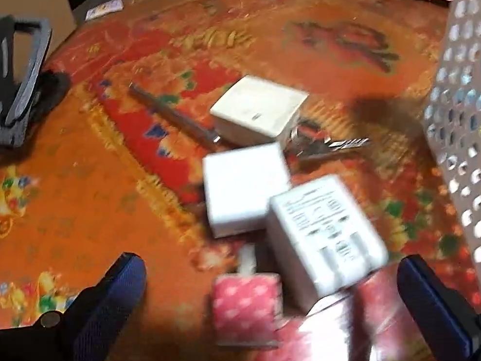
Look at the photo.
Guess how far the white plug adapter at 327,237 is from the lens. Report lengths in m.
0.108
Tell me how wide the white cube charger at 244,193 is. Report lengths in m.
0.042
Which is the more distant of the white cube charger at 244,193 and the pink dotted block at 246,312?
white cube charger
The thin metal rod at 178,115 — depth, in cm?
21.5
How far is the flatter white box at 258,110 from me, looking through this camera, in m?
0.183
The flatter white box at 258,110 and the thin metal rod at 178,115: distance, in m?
0.070
